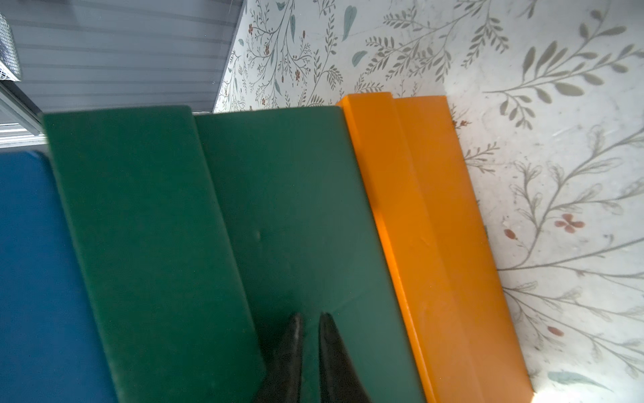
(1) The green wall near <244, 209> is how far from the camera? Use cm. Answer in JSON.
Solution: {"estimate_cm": 8.8}
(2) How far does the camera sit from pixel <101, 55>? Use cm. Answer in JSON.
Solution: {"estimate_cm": 49.7}
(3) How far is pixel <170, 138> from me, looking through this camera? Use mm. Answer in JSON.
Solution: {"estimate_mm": 76}
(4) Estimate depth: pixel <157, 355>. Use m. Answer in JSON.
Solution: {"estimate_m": 0.068}
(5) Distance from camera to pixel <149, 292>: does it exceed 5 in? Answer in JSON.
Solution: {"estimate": false}
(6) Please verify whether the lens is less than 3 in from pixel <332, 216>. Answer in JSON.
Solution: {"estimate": false}
